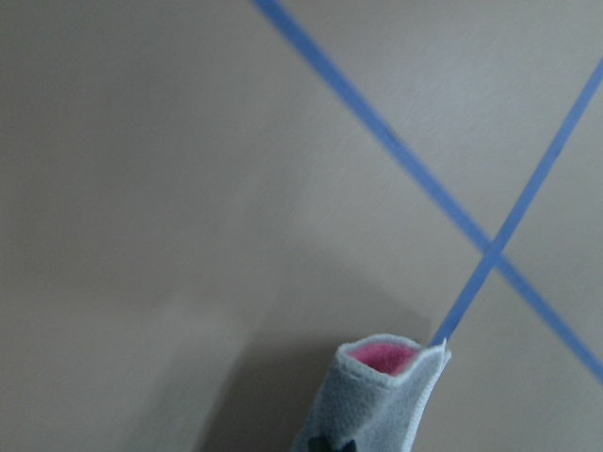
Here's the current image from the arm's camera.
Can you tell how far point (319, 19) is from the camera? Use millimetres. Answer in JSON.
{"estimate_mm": 215}

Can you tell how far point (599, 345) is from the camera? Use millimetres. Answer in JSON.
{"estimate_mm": 303}

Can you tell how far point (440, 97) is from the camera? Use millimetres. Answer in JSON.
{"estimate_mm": 243}

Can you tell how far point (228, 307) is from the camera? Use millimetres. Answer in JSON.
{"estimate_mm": 203}

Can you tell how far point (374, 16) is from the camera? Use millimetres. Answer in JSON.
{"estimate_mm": 226}

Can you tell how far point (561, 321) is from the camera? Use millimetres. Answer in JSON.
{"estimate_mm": 287}

